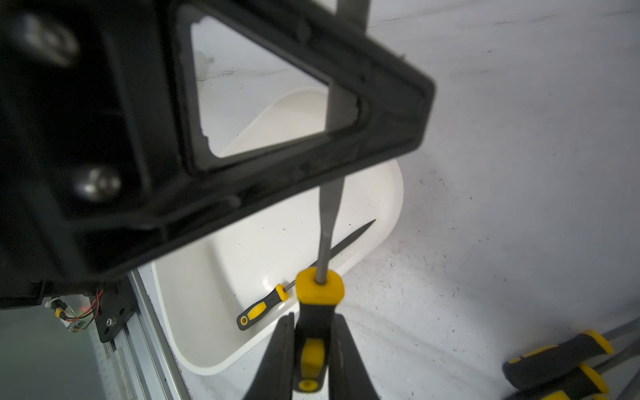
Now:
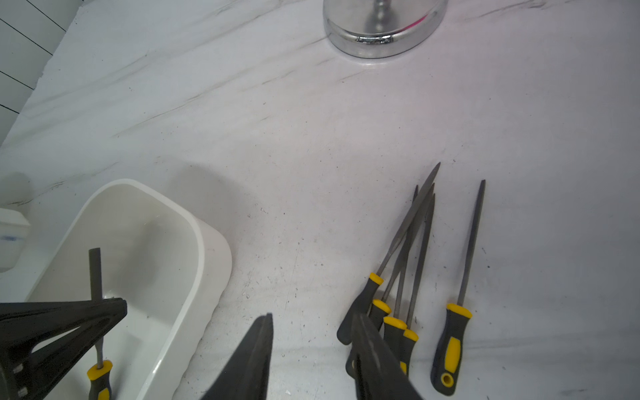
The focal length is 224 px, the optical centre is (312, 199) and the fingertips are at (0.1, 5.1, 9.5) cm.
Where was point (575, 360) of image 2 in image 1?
out of view
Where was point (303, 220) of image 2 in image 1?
[495, 217]
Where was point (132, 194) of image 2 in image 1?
[313, 107]
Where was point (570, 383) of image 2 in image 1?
out of view
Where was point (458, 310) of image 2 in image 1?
out of view
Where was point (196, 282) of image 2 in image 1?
[382, 221]
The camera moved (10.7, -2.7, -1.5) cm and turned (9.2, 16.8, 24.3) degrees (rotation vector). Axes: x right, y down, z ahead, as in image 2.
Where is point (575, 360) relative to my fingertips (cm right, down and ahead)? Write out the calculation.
Same point in image 1: out of view, so can't triangulate
Estimated depth ≈ 16.7 cm
Right of the camera ≈ 19.7 cm
Down from the camera ≈ 11.2 cm
From the fingertips = (right, down, depth) - fingertips = (19.7, 11.2, 16.7) - (0.1, 5.1, 9.5) = (19.6, 6.1, 7.2) cm
Would closing now pinch that exact spot? no
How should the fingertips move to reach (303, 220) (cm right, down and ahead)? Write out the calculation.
Same point in image 1: (495, 217)
Lens distortion: small
Corrected for the turn = (495, 217) rotated by (-9.2, -16.8, -24.3) degrees = (406, 194)
Shift in x = 406 - 303 = 103 px
Pixels from centre = 406 - 312 = 94 px
Depth = (focal length × move right - pixels from centre × move ahead) / shift = (224 × 10.7 - 94 × (-1.5)) / 103 = (2396.8 - (-141)) / 103 = 2537.8 / 103 = 24.6 cm
Right of the camera ≈ -1.0 cm
Down from the camera ≈ 2.1 cm
From the fingertips = (right, down, depth) - fingertips = (-1.0, 2.1, 24.6) - (0.1, 5.1, 9.5) = (-1.1, -3.0, 15.1) cm
Would closing now pinch that exact spot? no
